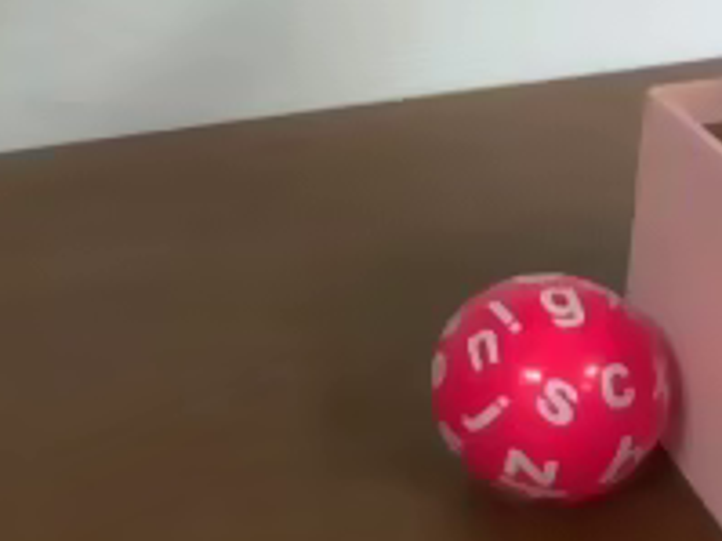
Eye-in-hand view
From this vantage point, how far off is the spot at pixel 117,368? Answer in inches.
17.0

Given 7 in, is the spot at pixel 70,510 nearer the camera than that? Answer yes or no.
No.

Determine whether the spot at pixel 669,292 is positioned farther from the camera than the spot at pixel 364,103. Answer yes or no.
No.

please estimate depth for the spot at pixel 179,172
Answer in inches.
22.7

